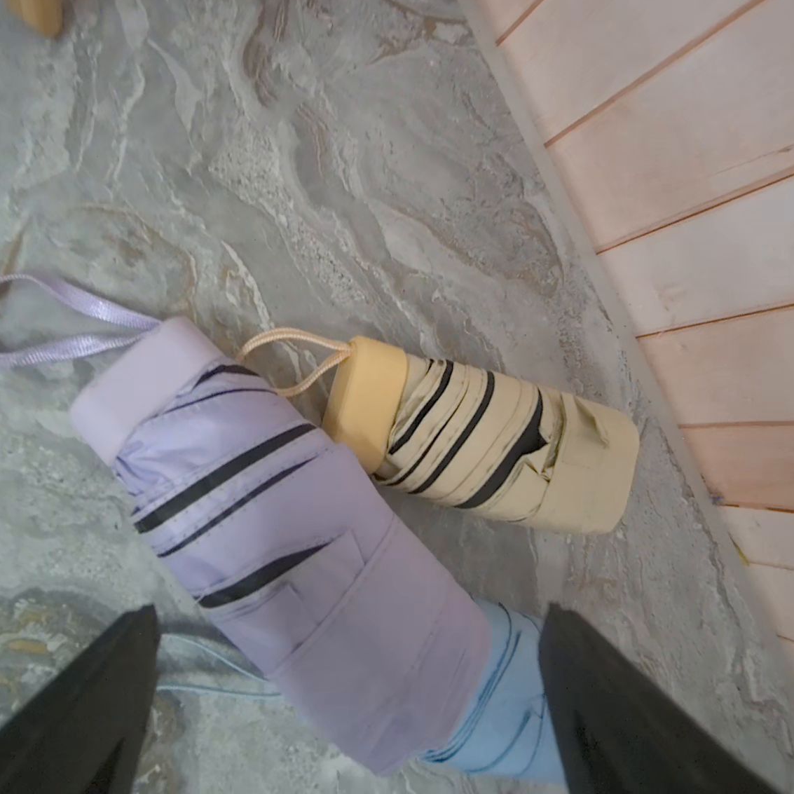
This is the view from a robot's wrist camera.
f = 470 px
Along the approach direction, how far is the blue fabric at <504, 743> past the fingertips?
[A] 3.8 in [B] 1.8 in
[B] 1.8 in
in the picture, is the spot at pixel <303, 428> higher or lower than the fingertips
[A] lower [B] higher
[B] higher
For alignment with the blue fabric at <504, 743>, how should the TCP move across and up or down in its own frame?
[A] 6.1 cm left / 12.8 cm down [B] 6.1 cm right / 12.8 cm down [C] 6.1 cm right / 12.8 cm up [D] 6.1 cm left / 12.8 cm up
[B] 6.1 cm right / 12.8 cm down
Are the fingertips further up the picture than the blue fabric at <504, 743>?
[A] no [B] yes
[B] yes
